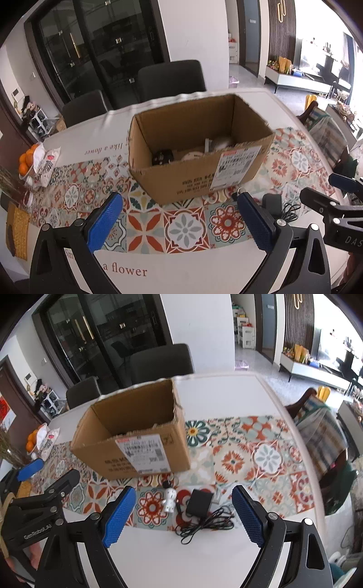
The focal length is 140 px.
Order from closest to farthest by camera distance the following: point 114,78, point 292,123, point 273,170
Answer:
point 273,170
point 292,123
point 114,78

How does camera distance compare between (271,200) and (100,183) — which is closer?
(271,200)

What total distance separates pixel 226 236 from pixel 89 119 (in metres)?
0.78

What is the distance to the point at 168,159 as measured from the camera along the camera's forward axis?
1.121 ft

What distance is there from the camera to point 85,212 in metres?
0.31

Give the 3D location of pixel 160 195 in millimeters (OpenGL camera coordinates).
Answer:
(-38, -80, -256)

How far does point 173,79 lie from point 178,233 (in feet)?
2.38

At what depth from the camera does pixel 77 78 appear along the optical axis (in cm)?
119.2

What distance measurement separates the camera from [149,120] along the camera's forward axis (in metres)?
0.29

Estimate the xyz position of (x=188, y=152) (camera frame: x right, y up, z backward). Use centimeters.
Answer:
(2.4, 0.5, -37.6)

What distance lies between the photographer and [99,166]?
1.344 ft

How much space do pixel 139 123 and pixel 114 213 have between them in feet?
0.76

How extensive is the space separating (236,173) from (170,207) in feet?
0.53

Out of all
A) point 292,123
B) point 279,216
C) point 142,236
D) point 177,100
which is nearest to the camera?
point 279,216

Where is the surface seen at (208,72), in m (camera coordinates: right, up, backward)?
(0.301, 0.862, -1.265)

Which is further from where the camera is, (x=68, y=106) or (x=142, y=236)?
(x=68, y=106)

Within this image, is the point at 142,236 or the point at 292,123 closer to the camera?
the point at 142,236

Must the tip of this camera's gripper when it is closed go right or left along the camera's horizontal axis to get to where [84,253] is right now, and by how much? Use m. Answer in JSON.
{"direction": "left", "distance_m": 0.046}

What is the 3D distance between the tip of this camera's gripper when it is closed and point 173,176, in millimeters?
80

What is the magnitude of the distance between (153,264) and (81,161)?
0.44 metres

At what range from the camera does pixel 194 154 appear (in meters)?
0.34

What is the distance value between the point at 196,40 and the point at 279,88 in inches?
77.97

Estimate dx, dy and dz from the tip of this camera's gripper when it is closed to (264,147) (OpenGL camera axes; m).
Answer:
(0.139, 0.046, -0.068)

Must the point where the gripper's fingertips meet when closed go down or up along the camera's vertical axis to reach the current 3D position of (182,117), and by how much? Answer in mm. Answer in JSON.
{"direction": "up", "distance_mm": 117}

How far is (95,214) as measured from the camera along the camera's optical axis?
7.6 cm

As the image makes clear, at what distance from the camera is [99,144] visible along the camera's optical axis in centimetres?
47.8

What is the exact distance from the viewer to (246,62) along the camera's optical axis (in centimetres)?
271.9
